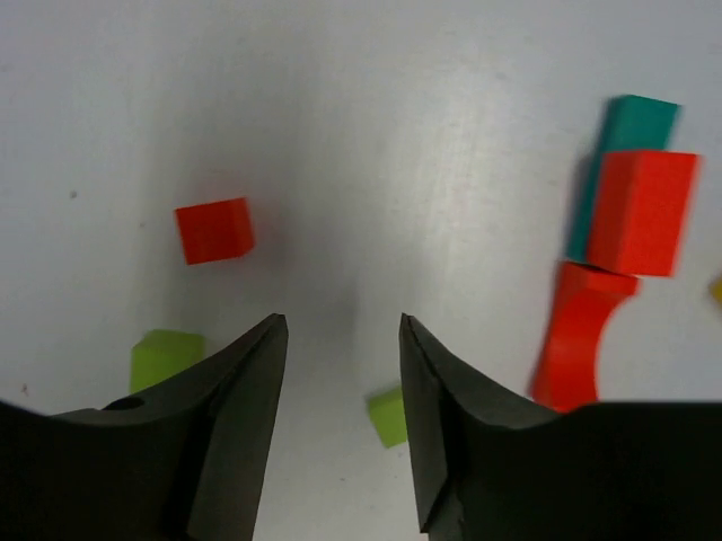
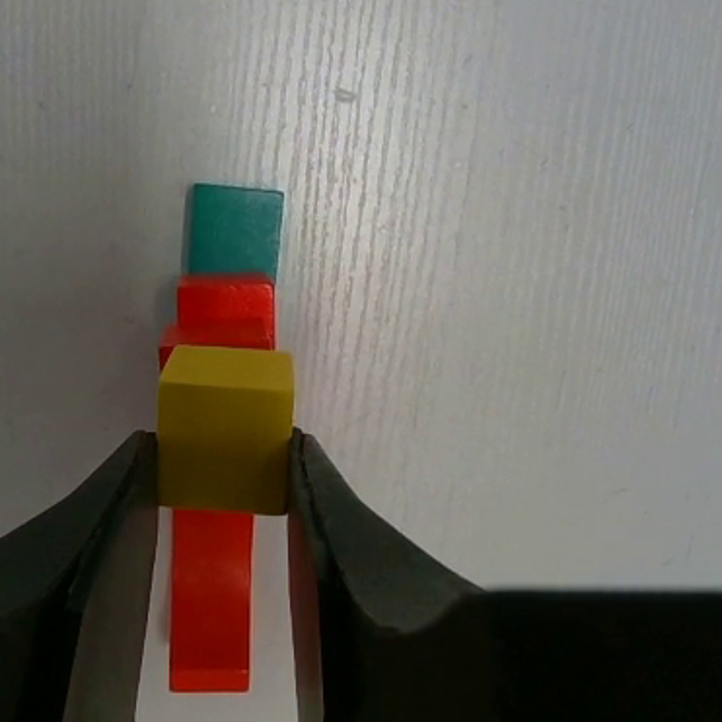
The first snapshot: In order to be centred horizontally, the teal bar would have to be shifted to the left.
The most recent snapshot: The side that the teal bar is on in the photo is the left.
